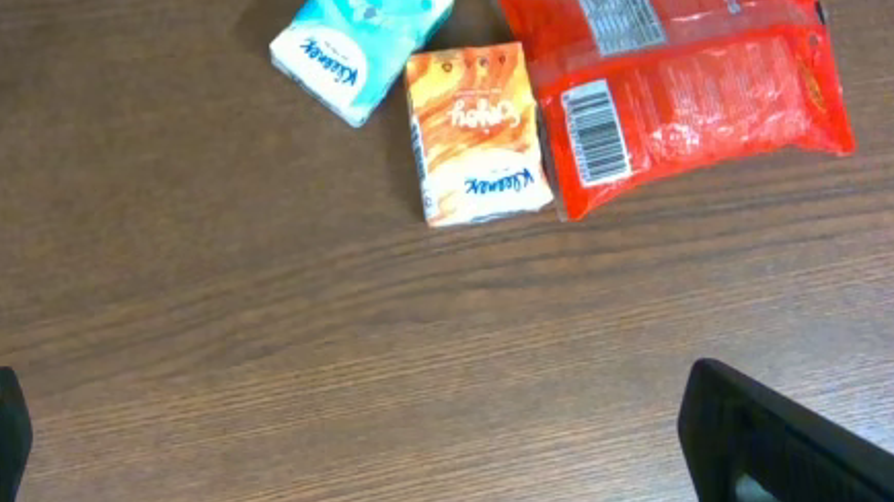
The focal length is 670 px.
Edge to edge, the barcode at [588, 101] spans 2.2 cm.
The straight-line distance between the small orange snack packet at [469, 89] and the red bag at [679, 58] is 9.5 cm.
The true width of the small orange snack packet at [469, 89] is 5.3 cm.
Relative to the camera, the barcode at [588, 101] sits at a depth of 29.2 cm.
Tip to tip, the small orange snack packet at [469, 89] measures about 7.5 cm.
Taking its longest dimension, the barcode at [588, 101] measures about 4.4 cm.
